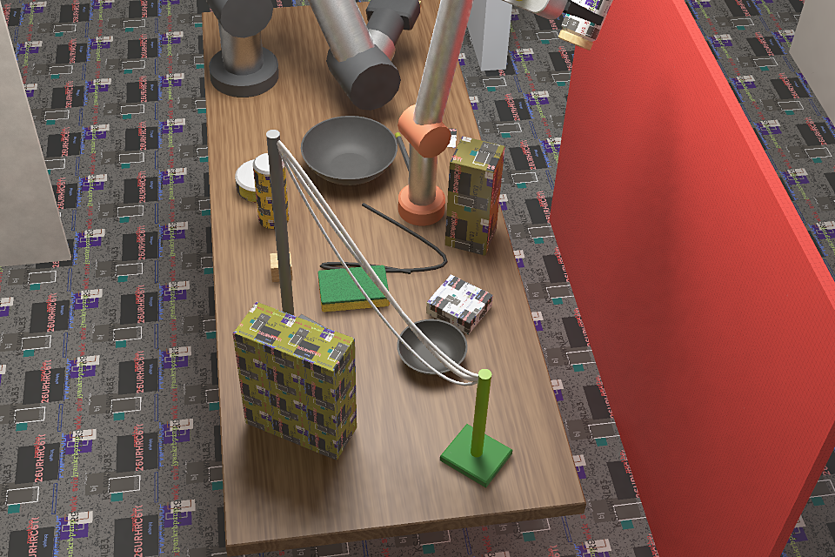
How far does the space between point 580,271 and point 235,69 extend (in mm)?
1014

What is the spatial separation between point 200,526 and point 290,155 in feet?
3.839

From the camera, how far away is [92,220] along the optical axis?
3.026 meters

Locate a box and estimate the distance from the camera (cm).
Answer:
(473, 195), 188.6 cm

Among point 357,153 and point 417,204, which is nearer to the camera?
point 417,204

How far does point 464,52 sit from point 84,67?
1.140 m

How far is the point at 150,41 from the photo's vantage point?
11.680 ft

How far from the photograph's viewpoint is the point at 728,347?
1920 mm

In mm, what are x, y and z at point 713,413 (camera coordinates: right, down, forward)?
(512, 234, 2015)

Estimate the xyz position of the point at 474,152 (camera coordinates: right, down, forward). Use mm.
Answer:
(91, -201, 1867)

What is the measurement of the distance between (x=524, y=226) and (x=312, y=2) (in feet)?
3.659

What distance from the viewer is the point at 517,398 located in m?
1.773

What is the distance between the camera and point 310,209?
155.6 cm

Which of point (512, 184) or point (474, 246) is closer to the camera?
point (474, 246)

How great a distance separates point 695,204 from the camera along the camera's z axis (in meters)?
2.008

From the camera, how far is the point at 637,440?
8.102 feet

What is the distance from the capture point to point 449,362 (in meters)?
1.581
